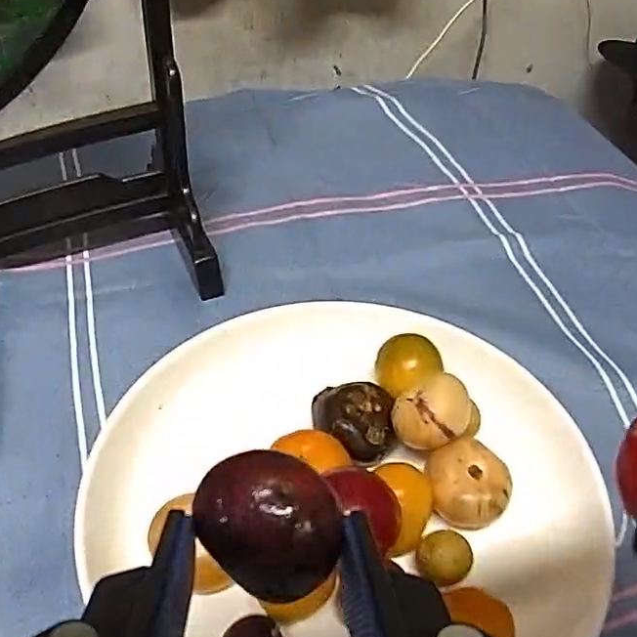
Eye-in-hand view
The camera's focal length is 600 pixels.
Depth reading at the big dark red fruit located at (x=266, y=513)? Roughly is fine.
109 millimetres.

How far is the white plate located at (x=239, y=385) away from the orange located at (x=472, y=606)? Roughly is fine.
171 millimetres.

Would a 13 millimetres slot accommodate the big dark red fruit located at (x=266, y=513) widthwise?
No.

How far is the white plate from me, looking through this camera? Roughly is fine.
328 millimetres.

